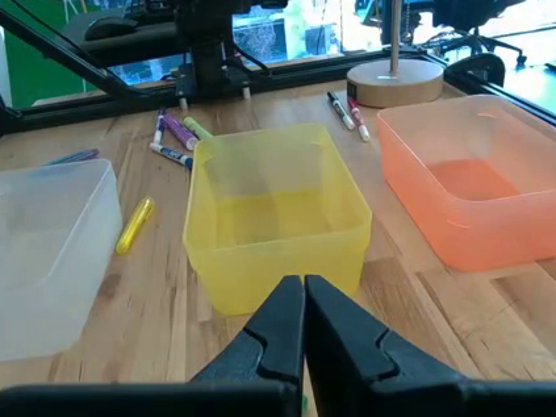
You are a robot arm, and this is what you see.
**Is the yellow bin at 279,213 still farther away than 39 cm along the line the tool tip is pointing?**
No

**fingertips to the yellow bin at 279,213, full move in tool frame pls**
Right: 0.4 cm, down: 8.4 cm, forward: 29.4 cm

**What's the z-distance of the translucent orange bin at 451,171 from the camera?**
44.3 cm

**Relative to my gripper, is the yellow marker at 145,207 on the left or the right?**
Left

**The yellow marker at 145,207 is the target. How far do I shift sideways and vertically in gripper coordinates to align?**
Left: 13.3 cm, down: 8.6 cm

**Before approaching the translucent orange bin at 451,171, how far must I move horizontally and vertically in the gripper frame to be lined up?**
Right: 18.4 cm, down: 5.2 cm

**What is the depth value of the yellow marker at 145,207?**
43.9 cm

